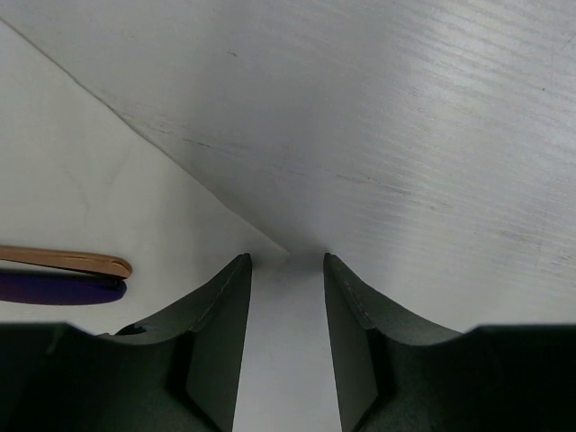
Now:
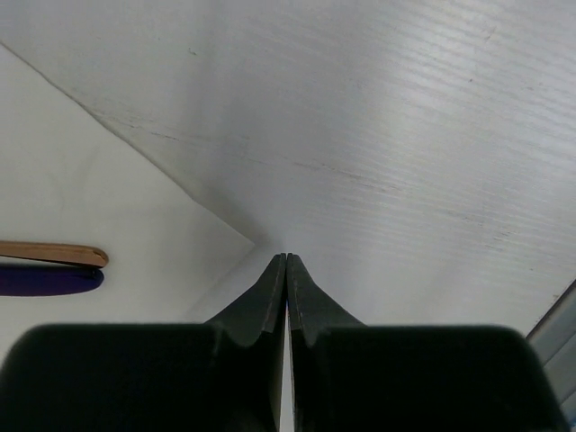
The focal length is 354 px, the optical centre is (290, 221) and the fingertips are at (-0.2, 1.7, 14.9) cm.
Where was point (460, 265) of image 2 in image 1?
[511, 289]
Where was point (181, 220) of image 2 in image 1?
[212, 230]
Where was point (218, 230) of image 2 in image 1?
[251, 240]
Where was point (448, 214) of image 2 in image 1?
[502, 235]
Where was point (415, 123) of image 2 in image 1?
[473, 136]
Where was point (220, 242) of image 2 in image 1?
[253, 252]
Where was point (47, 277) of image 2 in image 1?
[66, 286]
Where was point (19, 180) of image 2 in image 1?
[41, 184]
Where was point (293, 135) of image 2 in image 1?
[338, 145]
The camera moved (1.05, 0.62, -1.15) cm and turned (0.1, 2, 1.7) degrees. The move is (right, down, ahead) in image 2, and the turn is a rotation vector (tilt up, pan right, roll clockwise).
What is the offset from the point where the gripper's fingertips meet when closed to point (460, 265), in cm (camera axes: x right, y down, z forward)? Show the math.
In image 1: (511, 289)
Lens distortion: small
Corrected for the turn = (511, 289) rotated by (-0.1, -2, -1.7) degrees = (496, 282)
Parallax in x = 496 - 460 = 36 px
Pixels from centre = 496 - 290 = 206 px
Depth = (focal length × move right - pixels from centre × move ahead) / parallax = (354 × 1.05 - 206 × (-1.15)) / 36 = (371.7 - (-236.9)) / 36 = 608.6 / 36 = 16.9 cm
Right of the camera = (x - centre x) × depth / focal length = (460 - 290) × 16.9 / 354 = 8.1 cm
Down from the camera = (y - centre y) × depth / focal length = (265 - 221) × 16.9 / 354 = 2.1 cm
From the fingertips = (right, down, depth) - fingertips = (8.1, 2.1, 16.9) - (-0.2, 1.7, 14.9) = (8.3, 0.4, 2.0) cm
Is that point where the fingertips would close? no
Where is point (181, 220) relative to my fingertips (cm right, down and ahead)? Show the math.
In image 1: (212, 230)
Lens distortion: small
Corrected for the turn = (212, 230) rotated by (-0.1, -2, -1.7) degrees = (199, 233)
Parallax in x = 199 - 181 = 18 px
Pixels from centre = 199 - 290 = -91 px
Depth = (focal length × move right - pixels from centre × move ahead) / parallax = (354 × 1.05 - (-91) × (-1.15)) / 18 = (371.7 - 104.65) / 18 = 267.05 / 18 = 14.8 cm
Right of the camera = (x - centre x) × depth / focal length = (181 - 290) × 14.8 / 354 = -4.6 cm
Down from the camera = (y - centre y) × depth / focal length = (220 - 221) × 14.8 / 354 = 0.0 cm
From the fingertips = (right, down, depth) - fingertips = (-4.6, 0.0, 14.8) - (-0.2, 1.7, 14.9) = (-4.4, -1.7, -0.1) cm
Is that point where the fingertips would close? maybe
